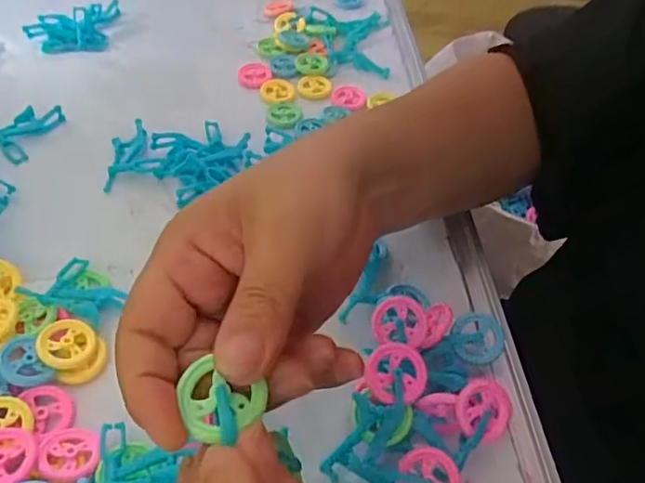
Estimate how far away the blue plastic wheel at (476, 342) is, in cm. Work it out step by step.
Opposite edges: (447, 336), (504, 336)
Physical span ~ 3.2 cm
Span in the image = 504 - 447 = 57 px
Focal length ~ 550 px
Distance = focal length * physical span / span in the image = 550 * 3.2 / 57 = 30.9 cm
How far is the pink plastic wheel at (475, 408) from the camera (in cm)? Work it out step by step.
Opposite edges: (484, 377), (484, 442)
Physical span ~ 3.3 cm
Span in the image = 442 - 377 = 65 px
Distance = focal length * physical span / span in the image = 550 * 3.3 / 65 = 27.9 cm
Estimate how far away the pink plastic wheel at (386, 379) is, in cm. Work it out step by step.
Opposite edges: (362, 376), (428, 376)
Physical span ~ 3.2 cm
Span in the image = 428 - 362 = 66 px
Distance = focal length * physical span / span in the image = 550 * 3.2 / 66 = 26.7 cm
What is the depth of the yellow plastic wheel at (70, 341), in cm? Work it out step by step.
Opposite edges: (35, 344), (97, 344)
Physical span ~ 3.4 cm
Span in the image = 97 - 35 = 62 px
Distance = focal length * physical span / span in the image = 550 * 3.4 / 62 = 30.2 cm
